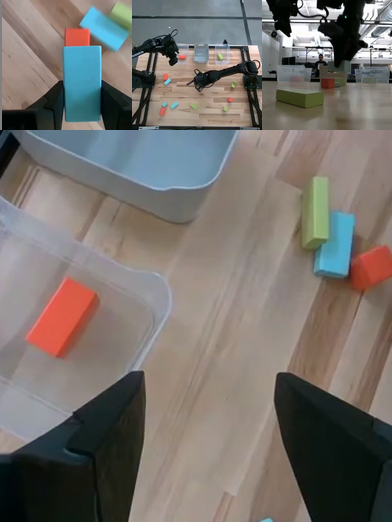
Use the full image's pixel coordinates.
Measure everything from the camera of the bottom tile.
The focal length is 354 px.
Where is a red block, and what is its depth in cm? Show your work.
Pixel: (63, 316)
Endpoints: (42, 350), (84, 287)
Size in the image = √((84 − 42)² + (350 − 287)²) = 76 px
Actual size ≈ 6.1 cm
Depth = focal length × actual size / size in the image = 354 × 6.1 / 76 = 28.4 cm
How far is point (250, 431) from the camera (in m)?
0.319
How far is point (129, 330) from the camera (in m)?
0.321
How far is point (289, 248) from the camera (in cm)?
34.7
